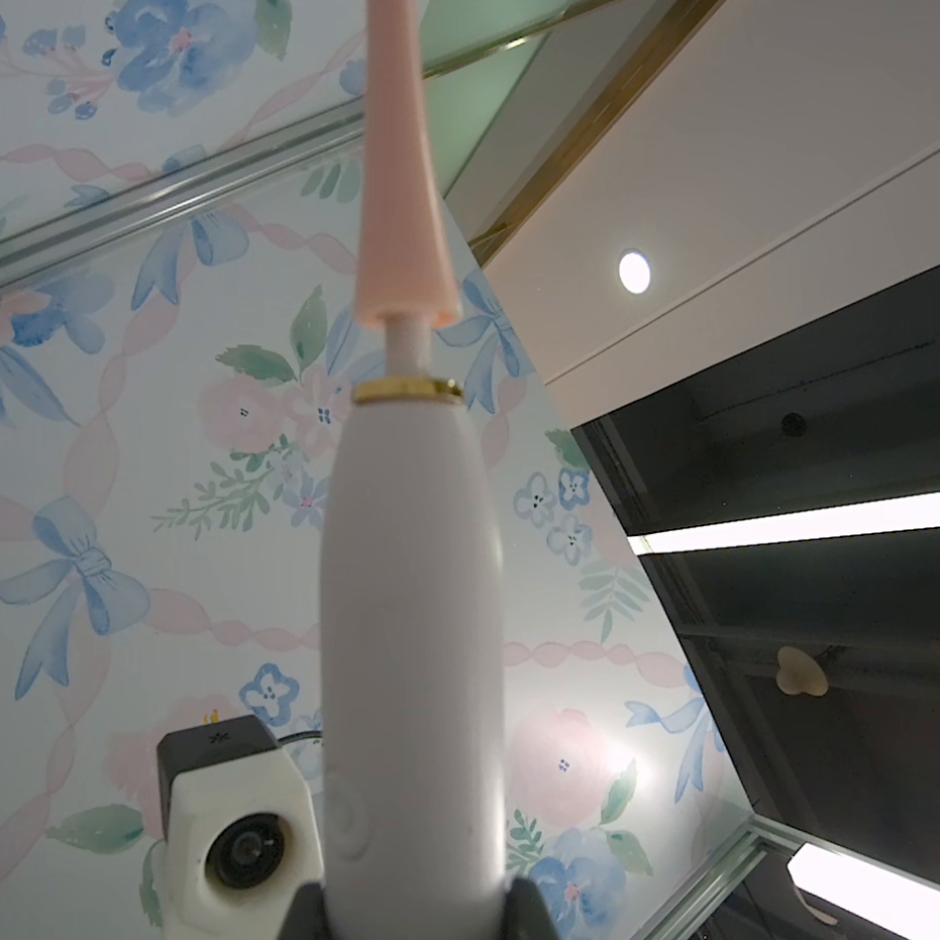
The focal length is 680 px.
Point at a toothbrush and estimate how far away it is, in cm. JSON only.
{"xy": [408, 587], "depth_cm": 7.3}
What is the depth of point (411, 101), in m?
0.08
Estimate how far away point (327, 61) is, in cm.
69.0
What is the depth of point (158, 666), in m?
0.70
